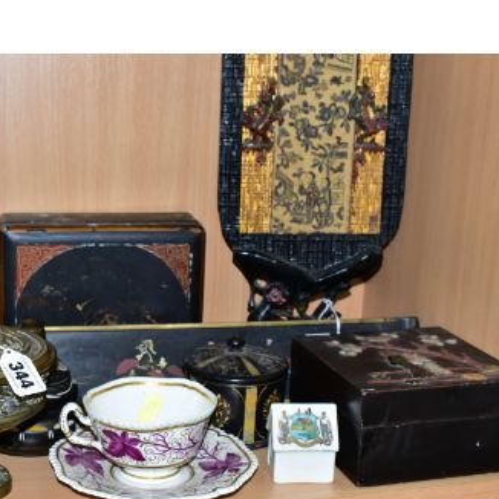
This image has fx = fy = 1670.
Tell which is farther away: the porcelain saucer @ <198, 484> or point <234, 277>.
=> Point <234, 277>.
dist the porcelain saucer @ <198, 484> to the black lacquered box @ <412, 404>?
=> About 16.0 cm.
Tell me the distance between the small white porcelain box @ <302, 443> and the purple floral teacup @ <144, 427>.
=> About 11.9 cm.
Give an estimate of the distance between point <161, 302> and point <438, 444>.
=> About 25.3 cm.
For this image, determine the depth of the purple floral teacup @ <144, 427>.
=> About 112.9 cm.
